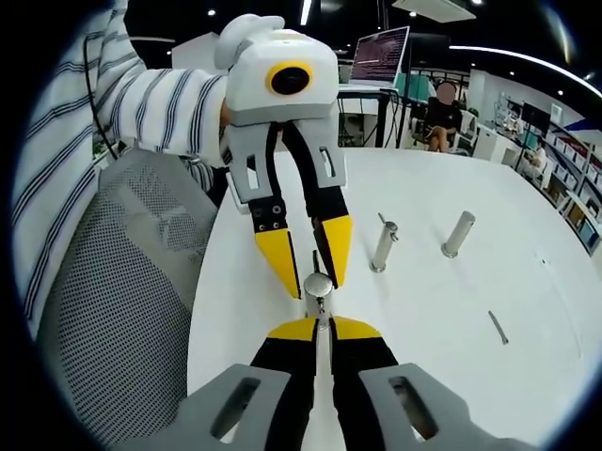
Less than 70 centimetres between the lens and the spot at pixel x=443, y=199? Yes
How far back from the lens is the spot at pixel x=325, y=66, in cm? About 8.6 centimetres
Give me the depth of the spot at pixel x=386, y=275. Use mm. About 208 millimetres
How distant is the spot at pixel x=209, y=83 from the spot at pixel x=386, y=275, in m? About 0.280 metres
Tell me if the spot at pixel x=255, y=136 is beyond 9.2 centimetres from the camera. Yes
